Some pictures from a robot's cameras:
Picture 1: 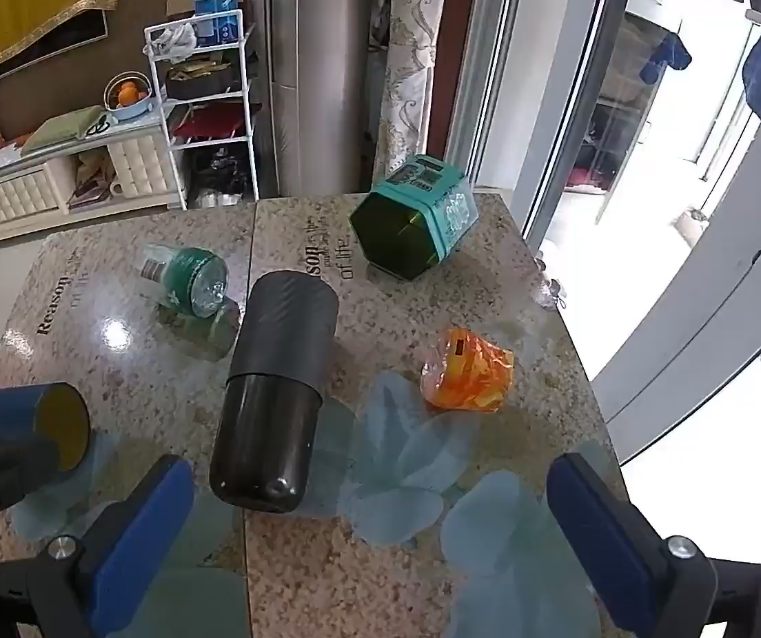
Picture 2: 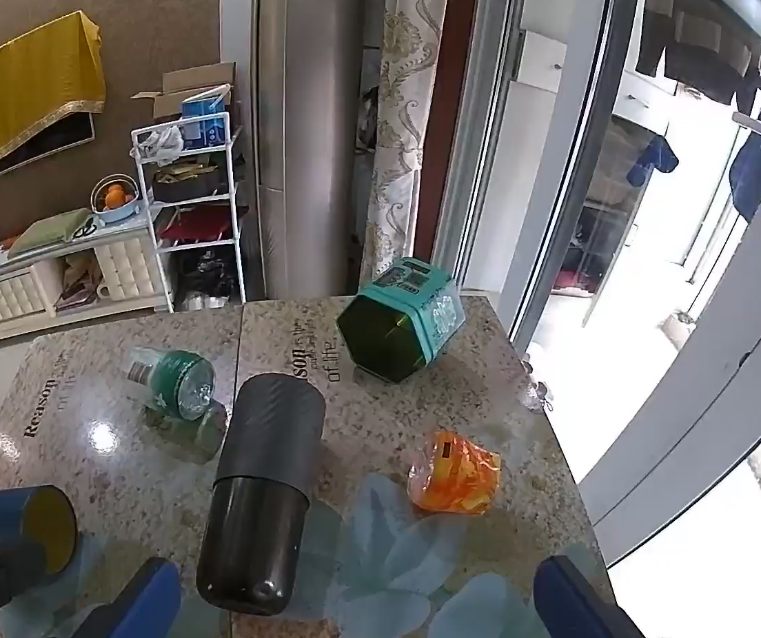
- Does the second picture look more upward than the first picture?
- yes
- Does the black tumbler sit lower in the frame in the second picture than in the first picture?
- yes
